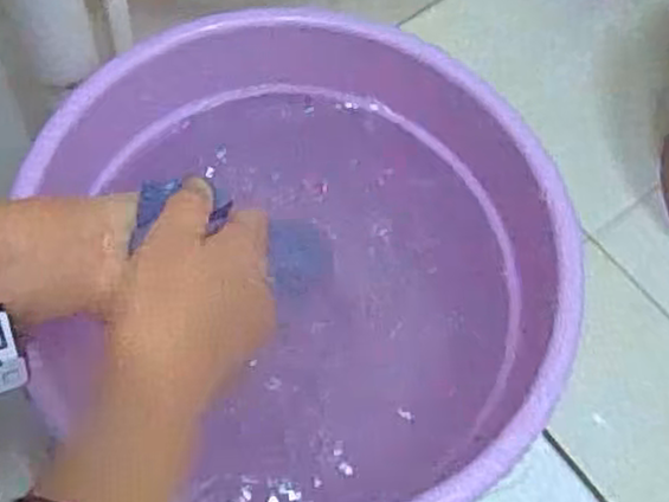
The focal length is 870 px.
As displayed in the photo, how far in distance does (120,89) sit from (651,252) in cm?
53.5

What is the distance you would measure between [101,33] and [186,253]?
11.17 inches

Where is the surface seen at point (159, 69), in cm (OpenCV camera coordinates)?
(-11.8, -12.2, 56.4)

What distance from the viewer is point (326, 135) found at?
0.611m

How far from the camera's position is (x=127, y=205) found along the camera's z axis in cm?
44.3

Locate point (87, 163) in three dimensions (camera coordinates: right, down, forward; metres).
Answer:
(-0.165, -0.059, 0.564)

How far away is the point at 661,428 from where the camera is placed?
0.803 m

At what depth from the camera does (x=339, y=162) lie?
60.3cm

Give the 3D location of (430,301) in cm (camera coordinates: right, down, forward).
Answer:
(6.1, 3.0, 57.6)

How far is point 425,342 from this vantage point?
1.849 feet

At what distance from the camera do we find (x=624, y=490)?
78.5 centimetres

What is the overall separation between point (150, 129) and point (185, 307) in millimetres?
251

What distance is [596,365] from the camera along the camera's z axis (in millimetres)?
820

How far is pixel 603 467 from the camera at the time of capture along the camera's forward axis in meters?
0.792

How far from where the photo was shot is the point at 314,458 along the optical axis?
517mm

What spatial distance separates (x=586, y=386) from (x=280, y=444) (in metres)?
0.390

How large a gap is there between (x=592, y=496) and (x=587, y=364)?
111 mm
